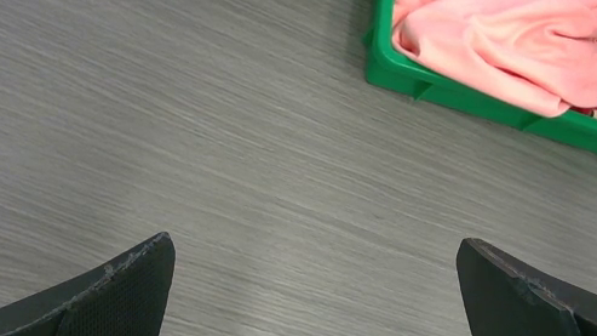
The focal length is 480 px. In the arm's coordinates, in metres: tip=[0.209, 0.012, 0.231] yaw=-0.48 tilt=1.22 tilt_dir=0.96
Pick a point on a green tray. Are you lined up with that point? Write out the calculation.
Green tray: pixel (392, 72)
Spot straight below the gripper: (222, 302)
Error right in the picture ~ 0.128 m
Error up in the picture ~ 0.194 m
Picture right, in the arm's axes = (cos(yaw), sin(yaw)) = (cos(-0.48), sin(-0.48)) = (0.887, -0.462)
Picture up, in the arm's axes = (-sin(yaw), cos(yaw)) = (0.462, 0.887)
Move = error right * picture right + error up * picture up = 0.128 * (0.887, -0.462) + 0.194 * (0.462, 0.887) = (0.203, 0.113) m
Target = tip + move = (0.209, 0.012) + (0.203, 0.113) = (0.412, 0.125) m
Distance to move = sqrt(0.203**2 + 0.113**2) = 0.232 m
Lined up (within 0.02 m)? 0.232 >= 0.02, so no
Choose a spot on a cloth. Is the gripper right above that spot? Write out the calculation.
Cloth: pixel (535, 33)
Spot straight below the gripper: (222, 302)
Error right in the picture ~ 0.254 m
Error up in the picture ~ 0.236 m
Picture right, in the arm's axes = (cos(yaw), sin(yaw)) = (cos(-0.48), sin(-0.48)) = (0.887, -0.462)
Picture up, in the arm's axes = (-sin(yaw), cos(yaw)) = (0.462, 0.887)
Move = error right * picture right + error up * picture up = 0.254 * (0.887, -0.462) + 0.236 * (0.462, 0.887) = (0.334, 0.092) m
Target = tip + move = (0.209, 0.012) + (0.334, 0.092) = (0.543, 0.104) m
Distance to move = sqrt(0.334**2 + 0.092**2) = 0.346 m
Lined up (within 0.02 m)? 0.346 >= 0.02, so no
